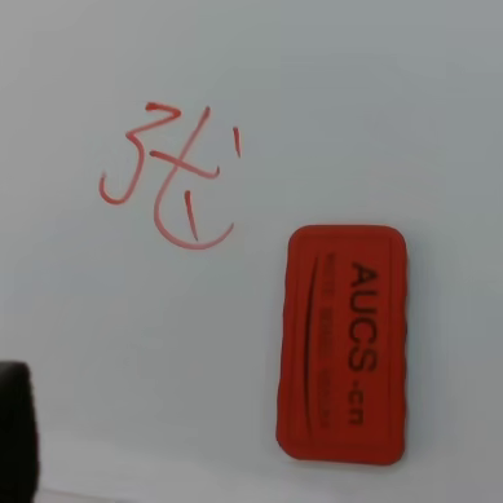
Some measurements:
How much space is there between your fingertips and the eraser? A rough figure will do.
Approx. 0.23 m
